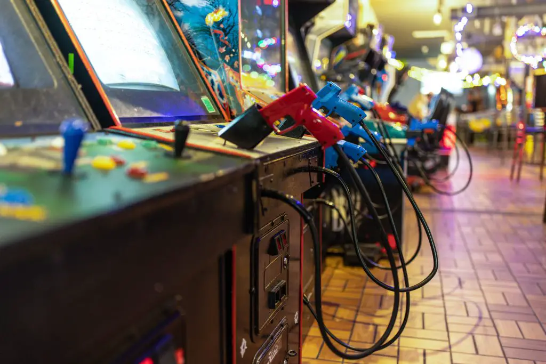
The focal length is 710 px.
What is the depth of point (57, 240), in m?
1.103
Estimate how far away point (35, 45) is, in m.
1.574
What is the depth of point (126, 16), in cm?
192.3
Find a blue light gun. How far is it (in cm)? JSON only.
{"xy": [337, 104], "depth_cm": 201.4}
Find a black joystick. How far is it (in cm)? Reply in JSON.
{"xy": [180, 137], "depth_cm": 143.7}
